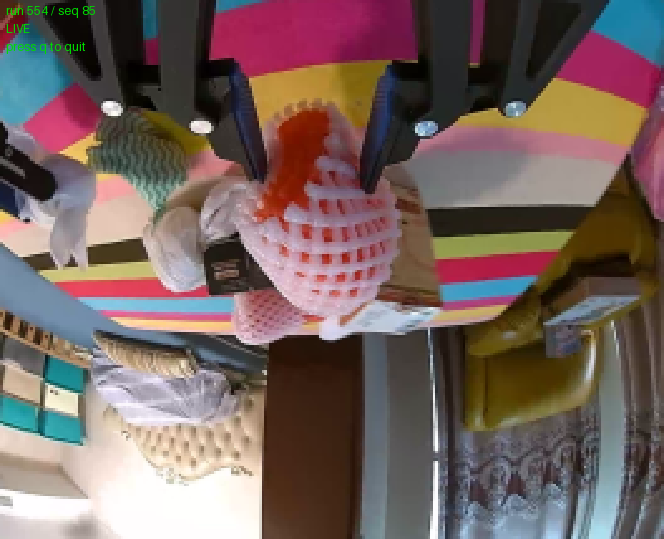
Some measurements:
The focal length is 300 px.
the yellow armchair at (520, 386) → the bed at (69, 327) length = 2436 millimeters
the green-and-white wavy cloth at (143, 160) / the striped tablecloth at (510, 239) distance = 338 millimeters
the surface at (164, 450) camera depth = 1861 millimeters
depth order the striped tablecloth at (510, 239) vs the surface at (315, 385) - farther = the surface at (315, 385)
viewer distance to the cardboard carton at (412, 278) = 177 millimeters
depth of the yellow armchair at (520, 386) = 1204 millimeters
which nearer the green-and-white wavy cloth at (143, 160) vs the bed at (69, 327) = the green-and-white wavy cloth
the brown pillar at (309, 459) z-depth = 684 millimeters
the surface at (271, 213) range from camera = 109 millimeters
